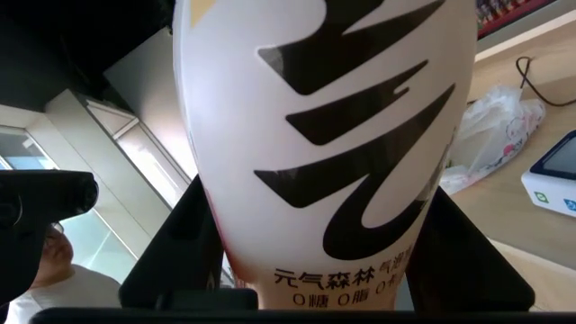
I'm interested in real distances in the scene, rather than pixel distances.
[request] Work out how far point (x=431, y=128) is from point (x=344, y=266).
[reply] 3.9 cm.
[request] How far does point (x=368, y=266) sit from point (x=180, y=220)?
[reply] 5.4 cm.
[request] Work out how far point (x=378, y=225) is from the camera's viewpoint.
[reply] 6.8 cm.
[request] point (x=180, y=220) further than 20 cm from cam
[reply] No.
